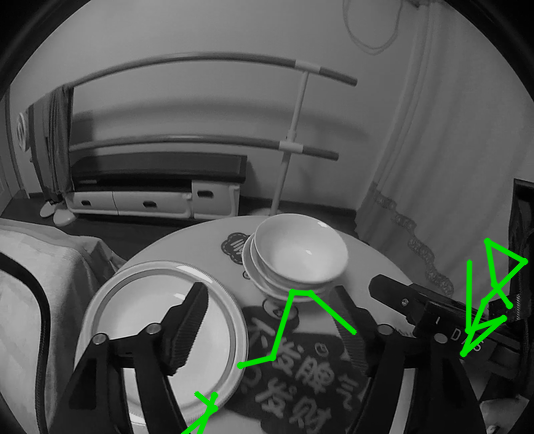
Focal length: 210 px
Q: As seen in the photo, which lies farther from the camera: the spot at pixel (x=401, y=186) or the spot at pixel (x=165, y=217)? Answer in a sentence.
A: Of the spot at pixel (x=401, y=186) and the spot at pixel (x=165, y=217), the one sitting further away is the spot at pixel (x=165, y=217).
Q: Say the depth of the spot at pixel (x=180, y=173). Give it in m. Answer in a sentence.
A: The spot at pixel (x=180, y=173) has a depth from the camera of 1.12 metres.
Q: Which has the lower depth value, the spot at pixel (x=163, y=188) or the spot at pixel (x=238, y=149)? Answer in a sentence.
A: Of the spot at pixel (x=163, y=188) and the spot at pixel (x=238, y=149), nearest the camera position is the spot at pixel (x=163, y=188).
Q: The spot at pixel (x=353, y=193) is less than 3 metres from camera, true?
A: yes
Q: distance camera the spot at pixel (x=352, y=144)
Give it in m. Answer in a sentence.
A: The distance between the lens and the spot at pixel (x=352, y=144) is 1.38 metres.
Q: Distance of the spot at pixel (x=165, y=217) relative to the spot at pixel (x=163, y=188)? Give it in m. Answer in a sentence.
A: Measured in 3D, the distance from the spot at pixel (x=163, y=188) to the spot at pixel (x=165, y=217) is 0.21 metres.
